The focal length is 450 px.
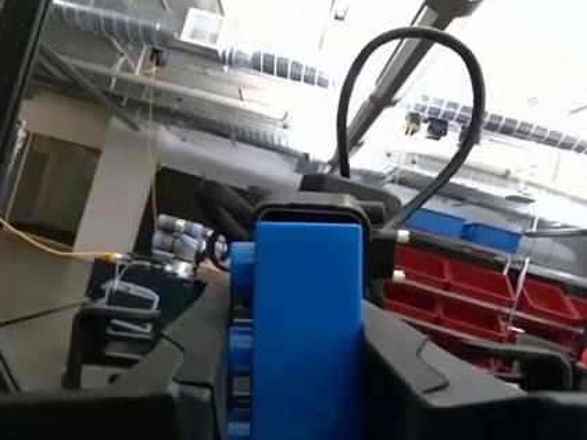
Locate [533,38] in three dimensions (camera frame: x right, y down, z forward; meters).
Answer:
(1.481, -1.133, 2.985)

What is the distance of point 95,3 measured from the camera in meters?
3.35

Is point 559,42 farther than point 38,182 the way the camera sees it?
No

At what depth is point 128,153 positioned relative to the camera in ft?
15.68

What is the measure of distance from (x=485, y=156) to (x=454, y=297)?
1459mm

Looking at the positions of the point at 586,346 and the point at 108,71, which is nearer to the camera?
the point at 586,346

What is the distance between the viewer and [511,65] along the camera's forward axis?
331.9 cm

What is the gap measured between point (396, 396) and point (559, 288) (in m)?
5.13

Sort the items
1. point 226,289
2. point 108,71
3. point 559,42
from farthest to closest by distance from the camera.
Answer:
point 108,71 → point 559,42 → point 226,289

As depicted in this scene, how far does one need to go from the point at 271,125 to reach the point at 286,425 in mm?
4790

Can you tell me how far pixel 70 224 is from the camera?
179.78 inches

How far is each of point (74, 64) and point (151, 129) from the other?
3.344ft

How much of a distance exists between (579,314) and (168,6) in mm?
4354

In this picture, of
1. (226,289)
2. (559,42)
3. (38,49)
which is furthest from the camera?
(559,42)

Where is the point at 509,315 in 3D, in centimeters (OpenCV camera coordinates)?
(176.7, 79.3, 390.5)

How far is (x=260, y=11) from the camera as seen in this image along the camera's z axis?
3458 millimetres

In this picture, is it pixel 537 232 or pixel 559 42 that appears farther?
pixel 537 232

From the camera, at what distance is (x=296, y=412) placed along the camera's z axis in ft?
0.26

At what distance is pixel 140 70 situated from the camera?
433.2 cm

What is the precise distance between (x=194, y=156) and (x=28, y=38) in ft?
15.03

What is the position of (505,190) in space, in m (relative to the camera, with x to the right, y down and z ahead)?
(2.003, -0.276, 4.534)

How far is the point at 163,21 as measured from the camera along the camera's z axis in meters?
3.39

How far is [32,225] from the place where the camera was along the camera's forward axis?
4.50 meters
